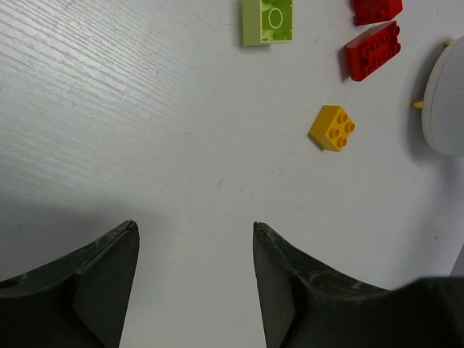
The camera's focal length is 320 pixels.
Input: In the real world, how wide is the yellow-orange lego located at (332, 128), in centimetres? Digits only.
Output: 3.6
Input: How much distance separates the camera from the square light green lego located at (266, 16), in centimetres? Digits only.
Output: 21.6
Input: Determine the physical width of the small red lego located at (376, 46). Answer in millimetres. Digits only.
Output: 35
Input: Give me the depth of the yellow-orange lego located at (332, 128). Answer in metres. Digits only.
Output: 0.284
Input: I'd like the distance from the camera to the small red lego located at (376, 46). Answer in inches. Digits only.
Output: 11.3
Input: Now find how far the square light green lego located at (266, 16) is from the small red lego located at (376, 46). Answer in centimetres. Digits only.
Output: 13.6
